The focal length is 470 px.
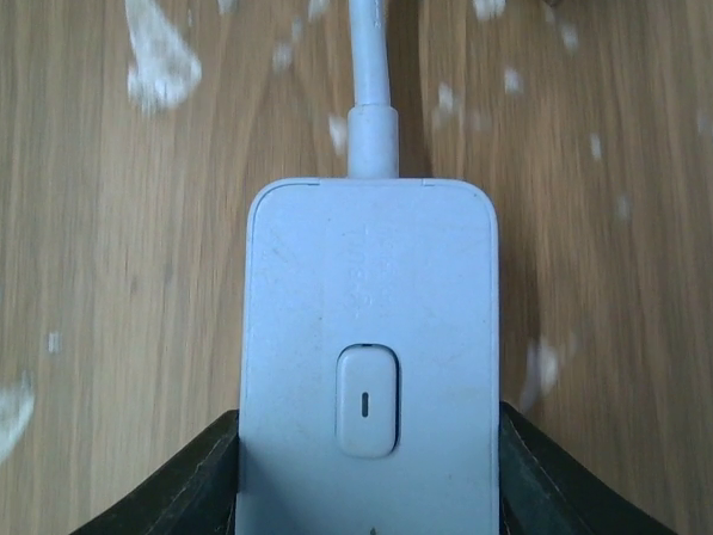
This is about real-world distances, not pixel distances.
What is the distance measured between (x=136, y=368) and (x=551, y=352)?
0.310 feet

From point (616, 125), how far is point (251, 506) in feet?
0.368

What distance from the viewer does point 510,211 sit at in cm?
10.8

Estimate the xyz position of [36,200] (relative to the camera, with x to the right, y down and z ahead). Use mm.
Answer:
(-76, -16, 111)

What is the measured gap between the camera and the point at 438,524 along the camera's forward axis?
0.245ft

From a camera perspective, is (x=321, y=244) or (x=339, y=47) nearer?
(x=321, y=244)

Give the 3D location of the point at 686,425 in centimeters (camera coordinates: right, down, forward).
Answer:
(7.4, 3.5, 10.2)

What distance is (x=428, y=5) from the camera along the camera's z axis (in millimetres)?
113

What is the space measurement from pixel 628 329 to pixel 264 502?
0.086m

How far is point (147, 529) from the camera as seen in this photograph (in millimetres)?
57

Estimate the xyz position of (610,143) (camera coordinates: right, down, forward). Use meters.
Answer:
(0.060, -0.029, 0.108)

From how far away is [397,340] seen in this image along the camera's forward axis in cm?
7.8

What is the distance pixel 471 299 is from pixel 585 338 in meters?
0.044

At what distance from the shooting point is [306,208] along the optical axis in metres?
0.080

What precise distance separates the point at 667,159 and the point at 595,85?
0.024 meters

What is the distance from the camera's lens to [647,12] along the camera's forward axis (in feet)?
0.364

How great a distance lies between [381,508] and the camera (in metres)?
0.075

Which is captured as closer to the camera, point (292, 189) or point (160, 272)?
point (292, 189)

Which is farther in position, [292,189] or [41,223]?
[41,223]

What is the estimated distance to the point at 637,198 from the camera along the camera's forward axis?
0.107 meters

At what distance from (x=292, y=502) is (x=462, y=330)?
40mm
